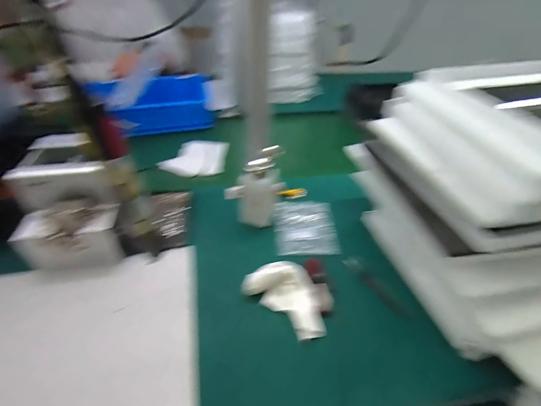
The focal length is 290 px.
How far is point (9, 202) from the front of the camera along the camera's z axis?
462mm

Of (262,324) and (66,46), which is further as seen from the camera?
(66,46)

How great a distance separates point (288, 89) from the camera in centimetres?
92.6

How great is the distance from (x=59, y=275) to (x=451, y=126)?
573mm

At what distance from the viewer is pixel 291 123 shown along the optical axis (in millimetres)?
794

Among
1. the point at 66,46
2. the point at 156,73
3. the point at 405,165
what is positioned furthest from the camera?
the point at 156,73

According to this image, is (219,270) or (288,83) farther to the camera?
(288,83)

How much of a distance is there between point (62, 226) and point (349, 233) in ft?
1.494

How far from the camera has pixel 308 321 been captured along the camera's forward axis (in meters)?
0.393

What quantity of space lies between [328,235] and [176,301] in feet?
0.902

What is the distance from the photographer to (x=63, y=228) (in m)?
0.416

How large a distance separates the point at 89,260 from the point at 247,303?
0.830 ft

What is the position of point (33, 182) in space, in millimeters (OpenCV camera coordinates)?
(-331, -29, 410)

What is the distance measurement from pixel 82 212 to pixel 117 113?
1.220 ft

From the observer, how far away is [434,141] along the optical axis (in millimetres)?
349

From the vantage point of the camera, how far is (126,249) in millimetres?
473

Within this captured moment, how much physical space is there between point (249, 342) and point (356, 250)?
230 millimetres

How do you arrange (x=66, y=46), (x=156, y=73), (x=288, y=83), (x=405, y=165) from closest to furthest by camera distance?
(x=405, y=165) → (x=66, y=46) → (x=156, y=73) → (x=288, y=83)

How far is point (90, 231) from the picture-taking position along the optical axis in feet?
1.379

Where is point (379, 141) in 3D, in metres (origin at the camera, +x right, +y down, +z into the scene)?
(0.165, -0.093, 0.444)

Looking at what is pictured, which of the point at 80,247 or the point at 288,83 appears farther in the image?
the point at 288,83

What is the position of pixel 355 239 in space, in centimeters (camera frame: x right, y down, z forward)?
(15.1, 6.5, 52.3)

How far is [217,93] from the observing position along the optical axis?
3.208ft
